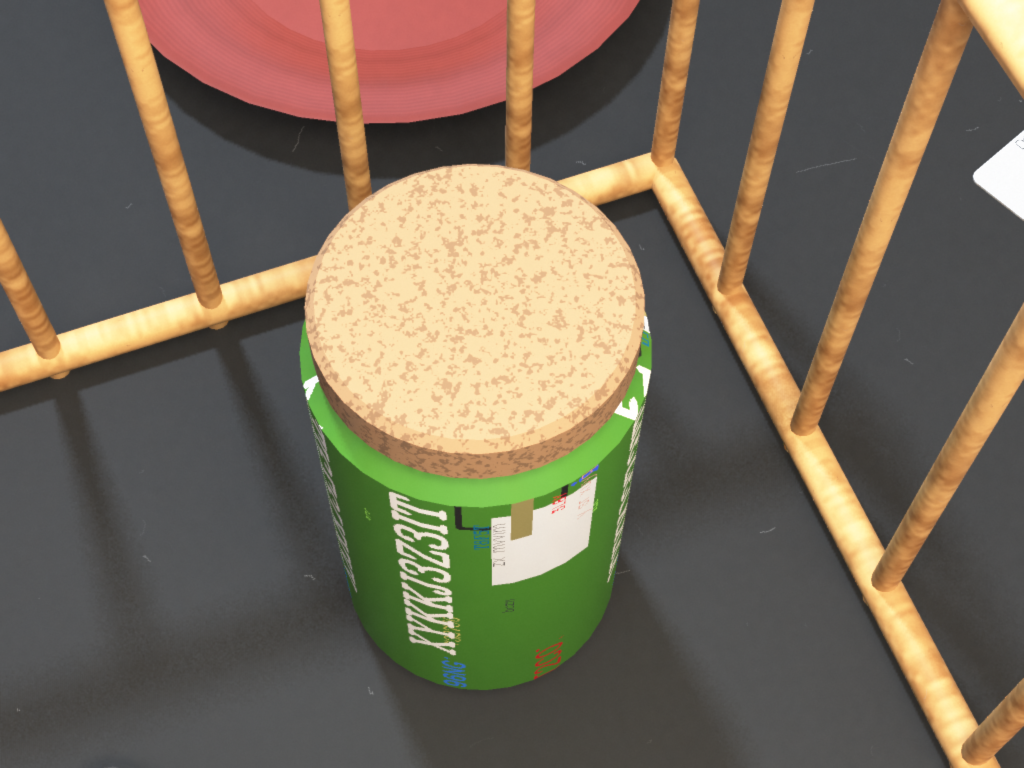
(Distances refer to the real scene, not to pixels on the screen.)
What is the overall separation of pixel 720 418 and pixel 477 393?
174 mm

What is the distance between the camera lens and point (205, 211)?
49.7 cm

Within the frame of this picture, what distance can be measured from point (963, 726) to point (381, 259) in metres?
0.20

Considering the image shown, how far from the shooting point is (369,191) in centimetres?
44.7

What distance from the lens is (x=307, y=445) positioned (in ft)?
1.50

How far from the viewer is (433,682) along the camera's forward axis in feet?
1.39

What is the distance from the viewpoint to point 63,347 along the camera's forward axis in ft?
1.50

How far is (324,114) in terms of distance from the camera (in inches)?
19.38

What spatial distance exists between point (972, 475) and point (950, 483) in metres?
0.10

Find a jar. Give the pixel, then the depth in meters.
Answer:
(477, 416), 0.301 meters

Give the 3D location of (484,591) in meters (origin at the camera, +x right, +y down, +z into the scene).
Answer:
(-0.006, 0.047, 0.354)

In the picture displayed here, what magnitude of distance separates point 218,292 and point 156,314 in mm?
20

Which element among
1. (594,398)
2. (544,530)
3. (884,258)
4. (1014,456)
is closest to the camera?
(594,398)

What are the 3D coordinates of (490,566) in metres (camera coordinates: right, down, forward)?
(-0.005, 0.040, 0.341)

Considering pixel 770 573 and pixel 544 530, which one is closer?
pixel 544 530

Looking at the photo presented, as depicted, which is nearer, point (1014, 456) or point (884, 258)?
point (1014, 456)

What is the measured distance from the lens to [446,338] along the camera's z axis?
309 millimetres

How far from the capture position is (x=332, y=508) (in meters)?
0.37
